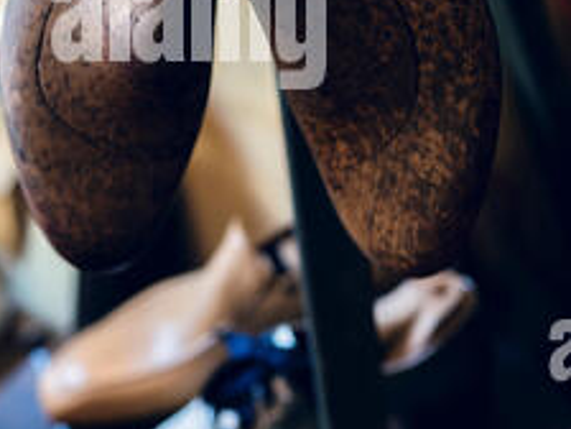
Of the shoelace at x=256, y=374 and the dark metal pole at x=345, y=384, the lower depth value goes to the dark metal pole.
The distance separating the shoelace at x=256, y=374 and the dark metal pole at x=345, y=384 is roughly 0.21 m.
